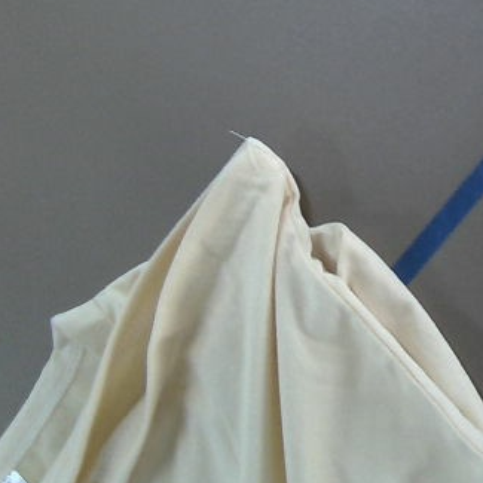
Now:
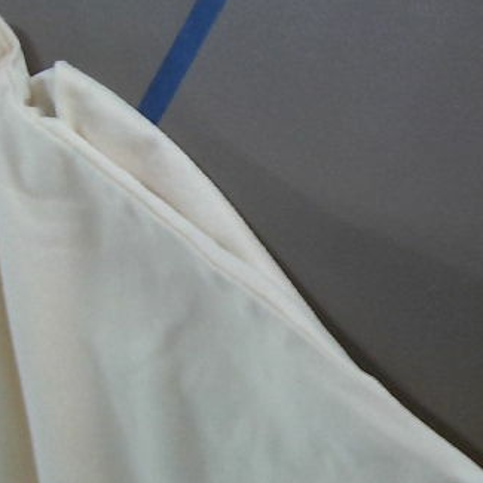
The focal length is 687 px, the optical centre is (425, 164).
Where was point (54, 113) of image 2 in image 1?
[334, 270]
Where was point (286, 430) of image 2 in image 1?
out of view
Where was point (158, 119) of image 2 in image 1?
[411, 283]
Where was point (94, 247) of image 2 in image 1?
[356, 390]
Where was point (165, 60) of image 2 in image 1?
[424, 235]
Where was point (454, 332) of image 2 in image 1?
out of view
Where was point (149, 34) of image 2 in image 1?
[412, 210]
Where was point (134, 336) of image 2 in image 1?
[384, 472]
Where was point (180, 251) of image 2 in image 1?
[432, 412]
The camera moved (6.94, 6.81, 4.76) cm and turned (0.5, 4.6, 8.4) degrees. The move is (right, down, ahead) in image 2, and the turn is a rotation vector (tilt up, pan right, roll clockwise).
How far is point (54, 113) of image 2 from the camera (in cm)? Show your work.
Same point in image 1: (334, 270)
Lens distortion: small
Corrected for the turn = (334, 270) rotated by (-0.5, -4.6, -8.4) degrees = (294, 294)
Disparity in x = 294 - 54 = 240 px
Pixels from centre = 294 - 425 = -131 px
Depth = (focal length * move right - pixels from centre * move ahead) / disparity = (687 * 6.94 - (-131) * 4.76) / 240 = (4767.78 - (-623.56)) / 240 = 5391.34 / 240 = 22.5 cm
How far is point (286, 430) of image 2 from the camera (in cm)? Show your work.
Same point in image 1: out of view, so can't triangulate
Depth by eye ≈ 18.8 cm
